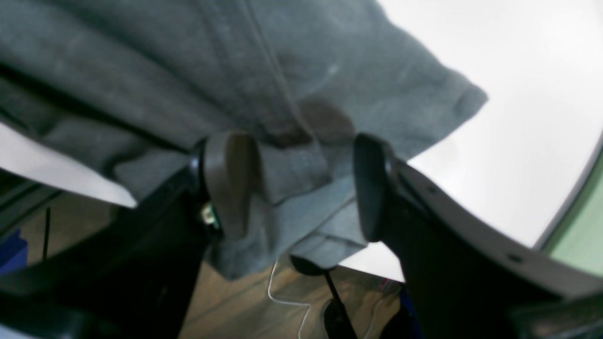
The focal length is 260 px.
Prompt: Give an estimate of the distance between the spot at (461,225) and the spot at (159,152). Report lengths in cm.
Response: About 11.1 centimetres.

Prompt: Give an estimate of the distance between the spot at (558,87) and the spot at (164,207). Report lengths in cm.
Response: About 22.1 centimetres.

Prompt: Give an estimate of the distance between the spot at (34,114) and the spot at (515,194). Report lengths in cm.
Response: About 25.9 centimetres.

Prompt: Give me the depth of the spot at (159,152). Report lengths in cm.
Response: That's 10.8 centimetres.

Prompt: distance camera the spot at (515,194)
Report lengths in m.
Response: It's about 0.174 metres away.

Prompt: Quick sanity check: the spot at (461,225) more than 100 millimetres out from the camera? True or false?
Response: False

